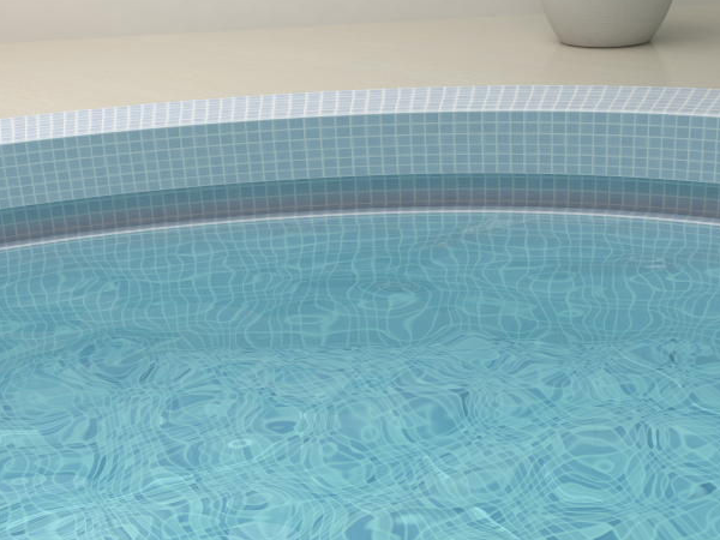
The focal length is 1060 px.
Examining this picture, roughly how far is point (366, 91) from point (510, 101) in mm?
521

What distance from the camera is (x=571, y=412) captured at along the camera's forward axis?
7.18 feet

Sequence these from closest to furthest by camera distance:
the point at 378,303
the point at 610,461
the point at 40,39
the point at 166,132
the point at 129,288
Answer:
the point at 610,461 → the point at 378,303 → the point at 129,288 → the point at 166,132 → the point at 40,39

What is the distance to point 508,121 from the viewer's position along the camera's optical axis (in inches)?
129

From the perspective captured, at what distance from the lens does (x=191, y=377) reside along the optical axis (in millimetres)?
2425

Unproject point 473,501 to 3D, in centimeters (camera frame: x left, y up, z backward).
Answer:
(-20, -41, -191)

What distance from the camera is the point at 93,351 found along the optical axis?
258 cm

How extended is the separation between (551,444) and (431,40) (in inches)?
127

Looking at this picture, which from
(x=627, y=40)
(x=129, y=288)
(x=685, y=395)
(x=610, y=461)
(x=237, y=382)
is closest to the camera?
(x=610, y=461)

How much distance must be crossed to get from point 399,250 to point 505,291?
0.44m

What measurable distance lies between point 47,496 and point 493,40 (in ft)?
11.3

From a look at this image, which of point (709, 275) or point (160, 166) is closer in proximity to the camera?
point (709, 275)

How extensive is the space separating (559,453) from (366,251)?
1.21m

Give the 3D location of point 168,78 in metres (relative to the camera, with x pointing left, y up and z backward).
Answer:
(0.80, 0.80, -4.42)

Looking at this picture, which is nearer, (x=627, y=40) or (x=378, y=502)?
(x=378, y=502)

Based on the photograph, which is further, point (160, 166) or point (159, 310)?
point (160, 166)

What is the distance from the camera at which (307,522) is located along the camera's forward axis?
1879mm

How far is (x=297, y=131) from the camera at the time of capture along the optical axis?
333 centimetres

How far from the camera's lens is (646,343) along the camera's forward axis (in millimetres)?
2462

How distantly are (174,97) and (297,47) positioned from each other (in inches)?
42.7

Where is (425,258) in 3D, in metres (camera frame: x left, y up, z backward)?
(-0.19, 0.03, -3.05)

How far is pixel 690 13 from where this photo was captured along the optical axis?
17.4 feet

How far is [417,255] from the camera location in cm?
308
